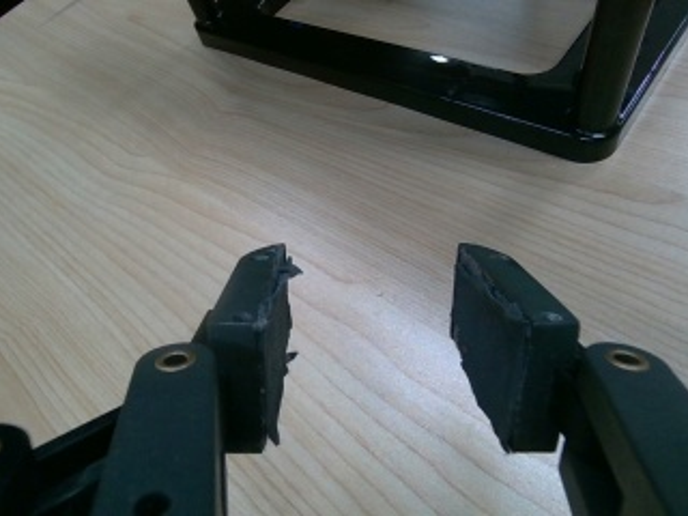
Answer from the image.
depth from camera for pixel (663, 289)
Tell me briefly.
Roughly 161 mm from the viewpoint.
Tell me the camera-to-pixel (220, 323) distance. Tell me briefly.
The camera is 72 mm from pixel (220, 323).
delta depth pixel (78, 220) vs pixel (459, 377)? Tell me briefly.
Approximately 90 mm.
